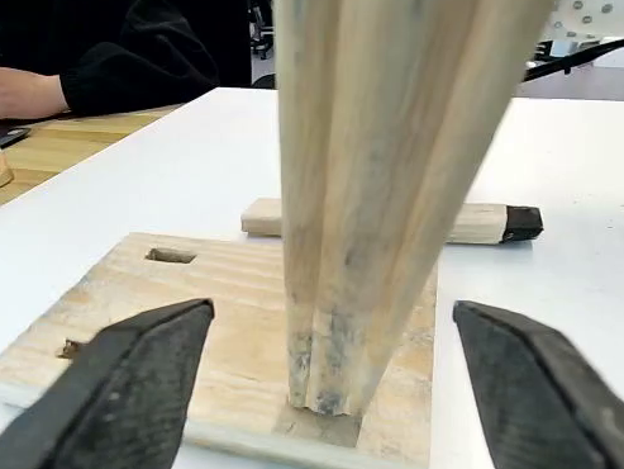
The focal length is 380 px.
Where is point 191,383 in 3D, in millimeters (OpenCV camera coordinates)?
(-27, 34, 85)

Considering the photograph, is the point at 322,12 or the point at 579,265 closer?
the point at 322,12

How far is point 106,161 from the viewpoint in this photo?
1.584 ft

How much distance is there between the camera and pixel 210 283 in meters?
0.24

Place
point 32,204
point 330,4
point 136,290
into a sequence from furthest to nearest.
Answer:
1. point 32,204
2. point 136,290
3. point 330,4

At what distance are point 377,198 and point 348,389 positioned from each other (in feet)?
0.28

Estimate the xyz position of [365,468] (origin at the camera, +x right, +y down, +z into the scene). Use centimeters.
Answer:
(2.1, 9.4, 14.5)

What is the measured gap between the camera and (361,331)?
4.07 inches

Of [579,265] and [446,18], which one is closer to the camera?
[446,18]

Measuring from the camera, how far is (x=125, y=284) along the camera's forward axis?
0.758 feet

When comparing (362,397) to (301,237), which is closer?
(301,237)

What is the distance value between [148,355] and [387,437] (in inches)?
4.58

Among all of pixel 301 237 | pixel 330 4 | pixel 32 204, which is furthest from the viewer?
pixel 32 204

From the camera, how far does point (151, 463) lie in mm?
65

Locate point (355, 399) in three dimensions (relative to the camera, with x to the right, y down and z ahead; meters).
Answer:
(0.016, 0.063, 0.139)

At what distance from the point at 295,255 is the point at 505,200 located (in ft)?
1.02

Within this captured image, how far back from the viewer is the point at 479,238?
287 millimetres

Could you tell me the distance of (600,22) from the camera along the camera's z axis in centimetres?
23.2

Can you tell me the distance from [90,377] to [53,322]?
18.5cm

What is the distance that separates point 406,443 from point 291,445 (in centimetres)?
4.7

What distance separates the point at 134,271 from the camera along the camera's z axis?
0.25 metres

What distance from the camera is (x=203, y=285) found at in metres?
0.24

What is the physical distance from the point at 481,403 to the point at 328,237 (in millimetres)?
50
